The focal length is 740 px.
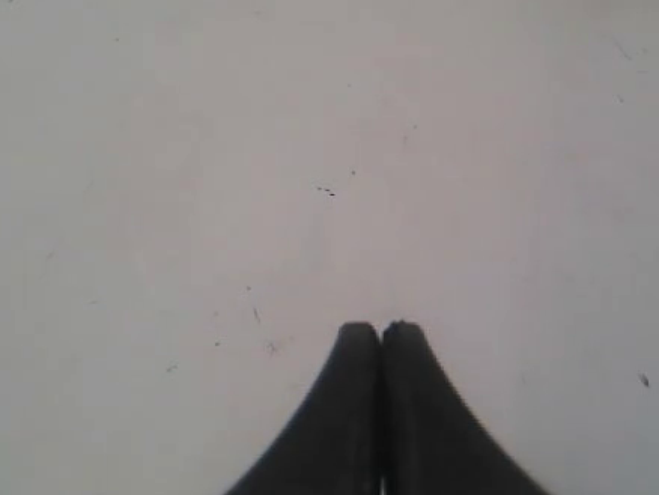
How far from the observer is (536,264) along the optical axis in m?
0.278

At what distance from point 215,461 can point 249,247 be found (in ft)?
0.272

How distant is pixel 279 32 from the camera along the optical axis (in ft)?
1.240

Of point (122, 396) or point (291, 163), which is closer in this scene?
point (122, 396)

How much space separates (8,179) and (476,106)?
0.206 meters

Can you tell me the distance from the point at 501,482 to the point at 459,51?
318mm

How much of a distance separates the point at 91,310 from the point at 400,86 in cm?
17.2

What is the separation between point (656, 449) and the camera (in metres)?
0.233

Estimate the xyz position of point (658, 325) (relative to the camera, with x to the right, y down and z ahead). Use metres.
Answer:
(0.116, 0.027, 0.260)

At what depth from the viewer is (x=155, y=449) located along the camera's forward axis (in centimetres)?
24.1

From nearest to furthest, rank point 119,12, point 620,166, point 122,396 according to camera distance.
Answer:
1. point 122,396
2. point 620,166
3. point 119,12

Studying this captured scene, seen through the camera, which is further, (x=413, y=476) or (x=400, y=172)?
(x=400, y=172)

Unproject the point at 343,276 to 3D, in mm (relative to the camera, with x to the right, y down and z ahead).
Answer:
(5, 11, 278)

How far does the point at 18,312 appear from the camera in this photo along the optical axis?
0.275 m

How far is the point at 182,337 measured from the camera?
265mm

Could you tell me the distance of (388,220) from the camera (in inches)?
11.61

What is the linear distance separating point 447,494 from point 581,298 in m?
0.211

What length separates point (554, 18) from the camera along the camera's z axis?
0.382 m

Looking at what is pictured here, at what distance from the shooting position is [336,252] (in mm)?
285

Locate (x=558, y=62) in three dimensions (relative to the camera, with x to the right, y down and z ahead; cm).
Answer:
(11.4, -9.2, 35.7)

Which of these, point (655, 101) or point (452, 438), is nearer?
point (452, 438)

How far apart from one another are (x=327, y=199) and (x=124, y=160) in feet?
0.298

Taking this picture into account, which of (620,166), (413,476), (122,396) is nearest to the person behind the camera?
(413,476)
